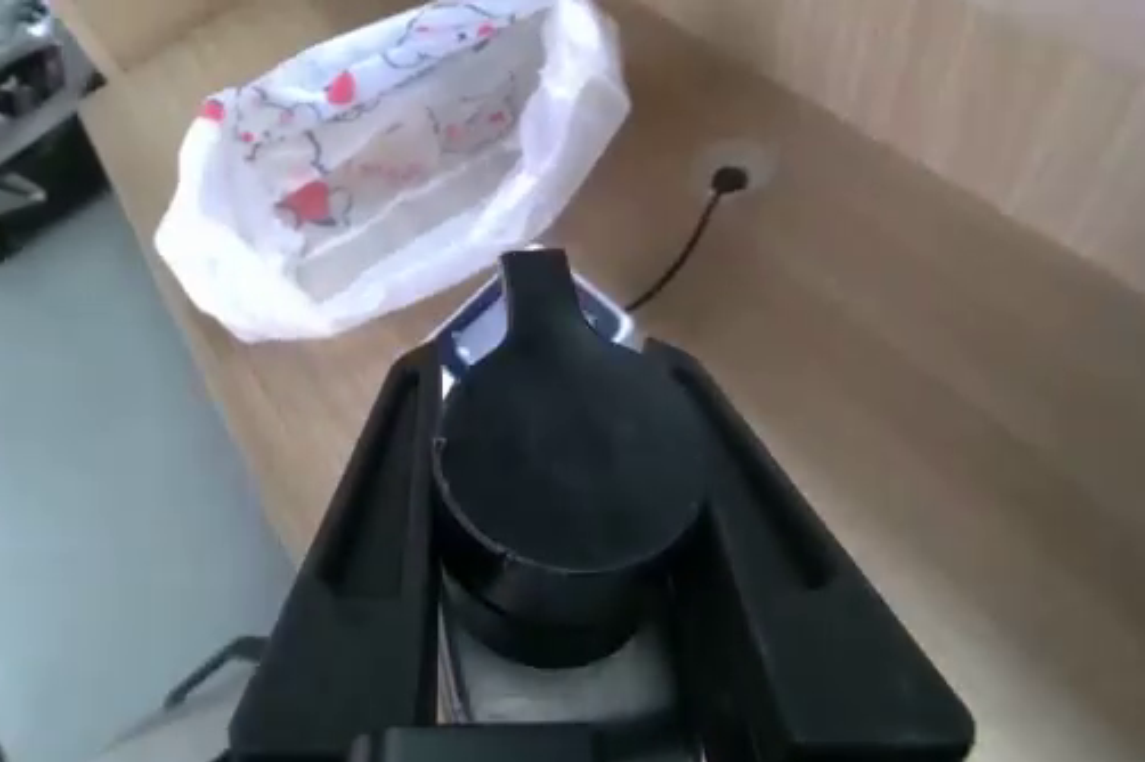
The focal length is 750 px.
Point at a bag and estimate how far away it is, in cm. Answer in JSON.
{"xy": [379, 167], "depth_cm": 60.0}
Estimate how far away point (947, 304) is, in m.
0.43
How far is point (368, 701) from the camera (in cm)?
6.9
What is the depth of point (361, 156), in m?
0.59
